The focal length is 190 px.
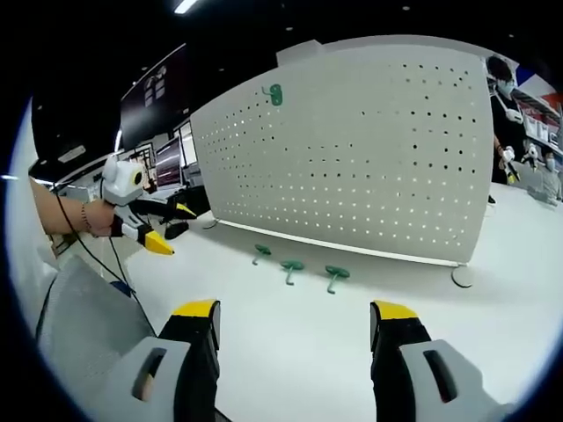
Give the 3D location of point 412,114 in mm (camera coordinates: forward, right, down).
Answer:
(198, 173, -148)

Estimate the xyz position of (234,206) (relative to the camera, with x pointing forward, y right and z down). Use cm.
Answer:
(50.9, -16.4, -3.0)

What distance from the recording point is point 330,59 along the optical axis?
0.217m

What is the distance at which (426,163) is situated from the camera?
0.217 metres

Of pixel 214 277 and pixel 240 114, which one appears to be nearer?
pixel 214 277

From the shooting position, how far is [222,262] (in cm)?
38.5

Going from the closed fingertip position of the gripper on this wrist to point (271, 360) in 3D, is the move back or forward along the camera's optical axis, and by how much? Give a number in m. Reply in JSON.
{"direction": "forward", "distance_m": 0.048}

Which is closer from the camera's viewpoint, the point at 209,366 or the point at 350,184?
the point at 209,366

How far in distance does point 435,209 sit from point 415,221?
0.040 m

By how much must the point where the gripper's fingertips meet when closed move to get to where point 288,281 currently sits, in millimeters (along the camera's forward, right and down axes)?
(179, -19, 57)

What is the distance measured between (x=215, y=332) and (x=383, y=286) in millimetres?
262

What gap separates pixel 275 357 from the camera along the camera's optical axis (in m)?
0.180

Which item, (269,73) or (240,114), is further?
(240,114)

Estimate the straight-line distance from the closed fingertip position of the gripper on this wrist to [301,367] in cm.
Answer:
12.5

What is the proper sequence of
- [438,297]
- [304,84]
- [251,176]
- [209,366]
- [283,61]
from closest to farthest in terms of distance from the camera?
[209,366] → [438,297] → [304,84] → [251,176] → [283,61]

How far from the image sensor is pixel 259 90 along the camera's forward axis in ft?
1.014

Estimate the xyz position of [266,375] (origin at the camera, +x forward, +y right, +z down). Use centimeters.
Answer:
(15.6, -3.1, 18.5)

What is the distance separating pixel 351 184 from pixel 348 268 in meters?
0.149

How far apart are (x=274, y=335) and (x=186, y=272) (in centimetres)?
26.5

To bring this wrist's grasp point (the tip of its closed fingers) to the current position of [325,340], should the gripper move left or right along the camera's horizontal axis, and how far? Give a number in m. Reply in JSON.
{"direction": "right", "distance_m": 0.031}

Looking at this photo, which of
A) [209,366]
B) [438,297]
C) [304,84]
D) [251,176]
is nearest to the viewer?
[209,366]

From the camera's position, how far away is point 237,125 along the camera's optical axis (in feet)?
1.238

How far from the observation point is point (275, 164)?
1.216ft

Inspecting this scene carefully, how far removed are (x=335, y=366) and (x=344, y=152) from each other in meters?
0.307

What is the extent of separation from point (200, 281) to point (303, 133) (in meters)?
0.349

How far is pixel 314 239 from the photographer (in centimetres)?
40.0

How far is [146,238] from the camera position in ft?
0.683
